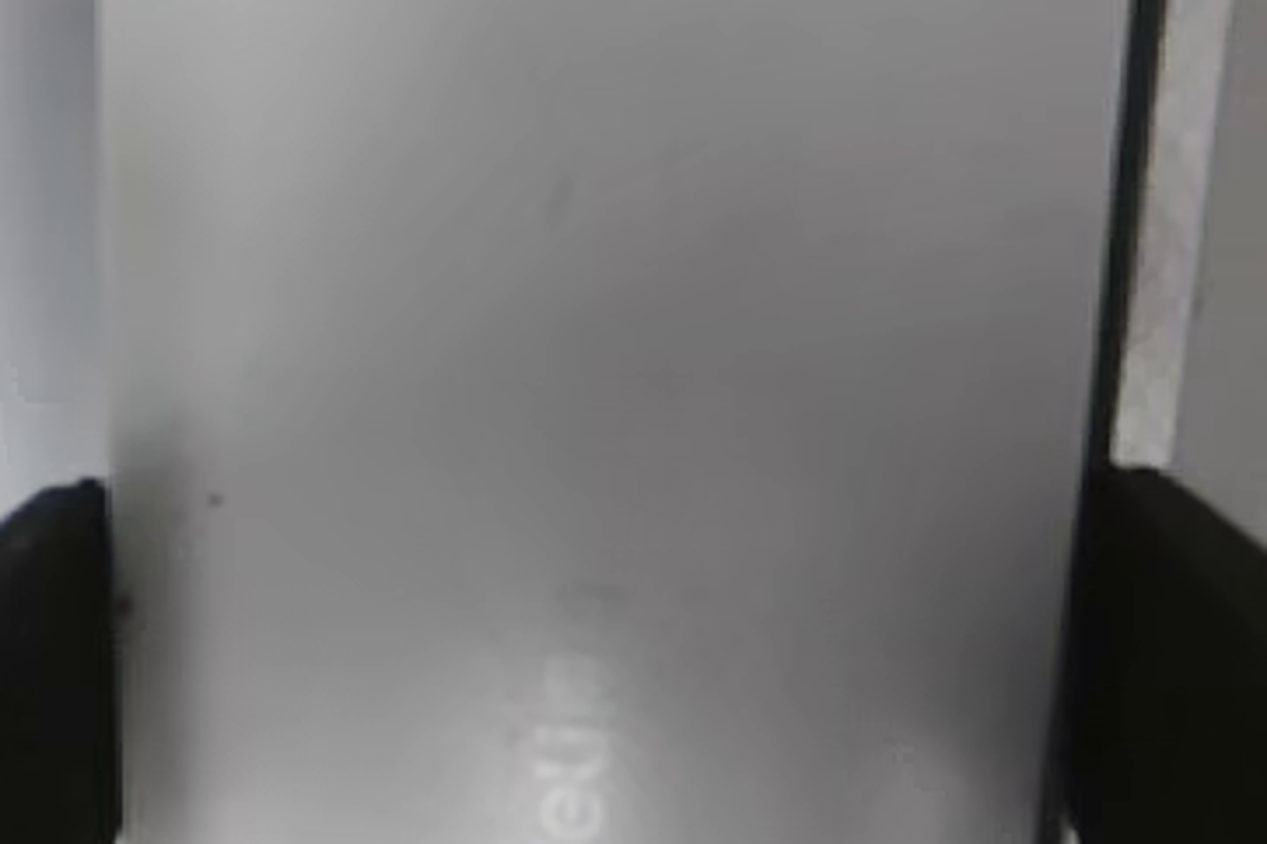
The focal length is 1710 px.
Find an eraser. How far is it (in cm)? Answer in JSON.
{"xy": [603, 152], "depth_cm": 10.4}
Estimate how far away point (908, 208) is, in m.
0.106
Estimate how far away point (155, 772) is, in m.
0.113
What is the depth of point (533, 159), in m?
0.104
